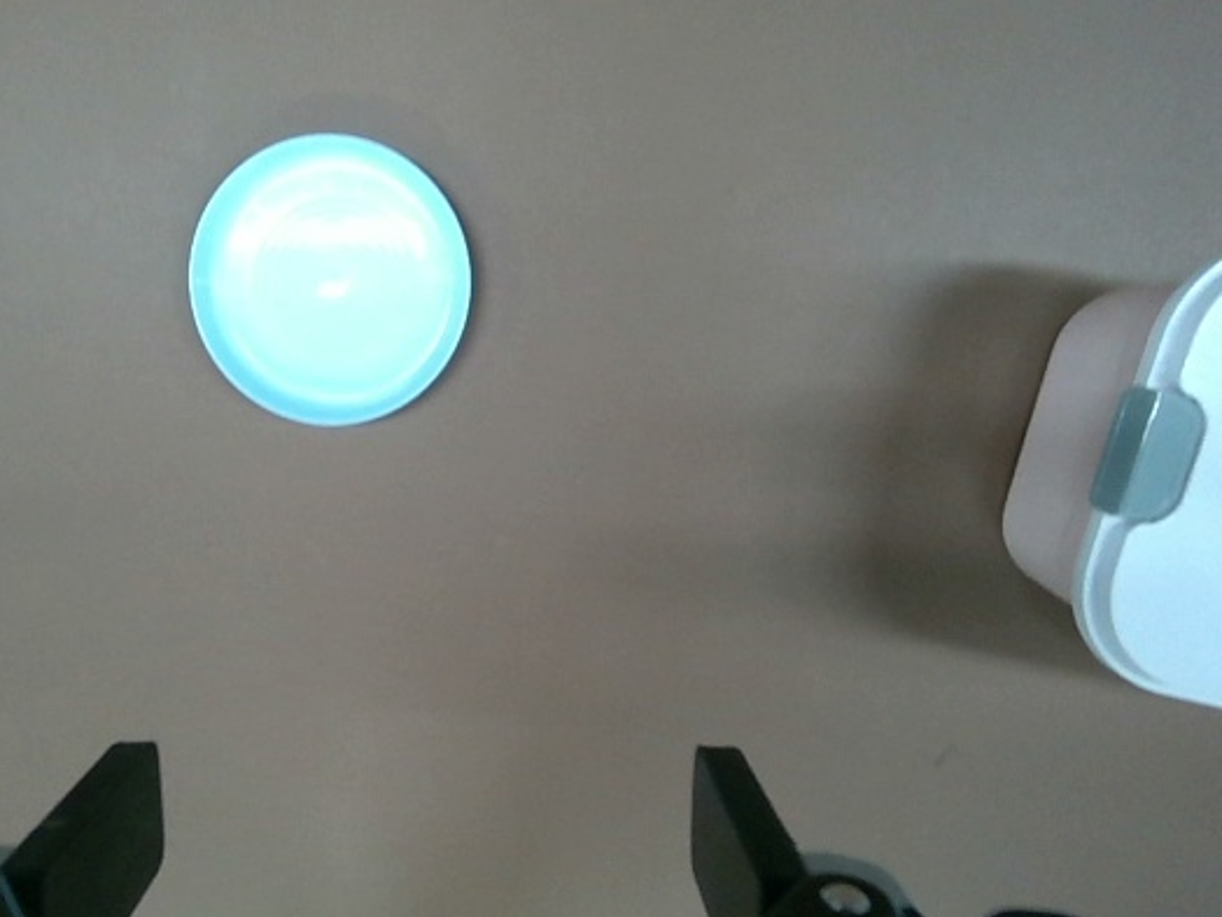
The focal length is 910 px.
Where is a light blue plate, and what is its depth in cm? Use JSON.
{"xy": [327, 248], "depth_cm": 59.3}
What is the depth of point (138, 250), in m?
0.61
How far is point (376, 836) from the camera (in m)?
0.67
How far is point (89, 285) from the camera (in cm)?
61.2
